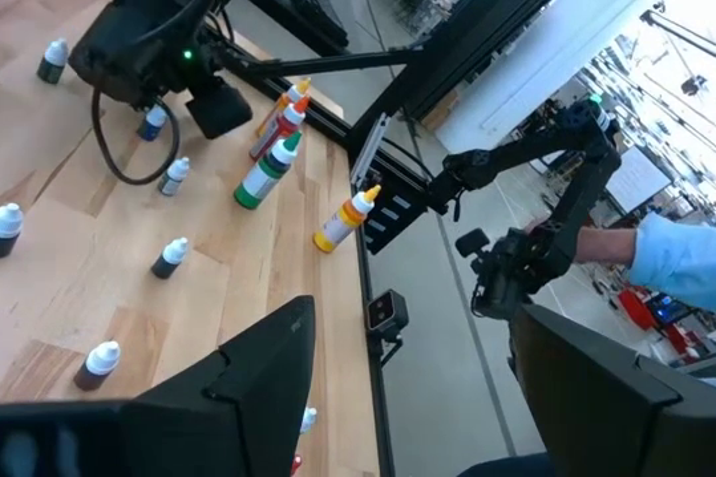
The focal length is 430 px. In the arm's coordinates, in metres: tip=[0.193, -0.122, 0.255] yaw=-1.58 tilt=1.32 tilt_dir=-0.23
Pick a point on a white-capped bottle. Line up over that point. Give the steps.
White-capped bottle: at (0, 233)
Going straight down, the gripper lands: below the picture
Error right in the picture ≈ -0.142 m
Error up in the picture ≈ 0.155 m
Picture right, in the arm's axes = (cos(yaw), sin(yaw)) = (cos(-1.58), sin(-1.58)) = (-0.009, -1.000)
Picture up, in the arm's axes = (-sin(yaw), cos(yaw)) = (1.000, -0.009)
Move = error right × picture right + error up × picture up = -0.142 × (-0.009, -1.000) + 0.155 × (1.000, -0.009) = (0.156, 0.141) m
New position = tip + move = (0.193, -0.122) + (0.156, 0.141) = (0.349, 0.019) m
Length of the move = √(0.156² + 0.141²) = 0.210 m
Lined up to begin with (within 0.02 m)? 0.210 ≥ 0.02, so no
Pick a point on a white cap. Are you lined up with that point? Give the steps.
White cap: at (101, 362)
Going straight down, the gripper lands: below the picture
Error right in the picture ≈ -0.046 m
Error up in the picture ≈ 0.093 m
Picture right, in the arm's axes = (cos(yaw), sin(yaw)) = (cos(-1.58), sin(-1.58)) = (-0.009, -1.000)
Picture up, in the arm's axes = (-sin(yaw), cos(yaw)) = (1.000, -0.009)
Move = error right × picture right + error up × picture up = -0.046 × (-0.009, -1.000) + 0.093 × (1.000, -0.009) = (0.093, 0.045) m
New position = tip + move = (0.193, -0.122) + (0.093, 0.045) = (0.286, -0.077) m
Length of the move = √(0.093² + 0.045²) = 0.103 m
Lined up (within 0.02 m)? 0.103 ≥ 0.02, so no
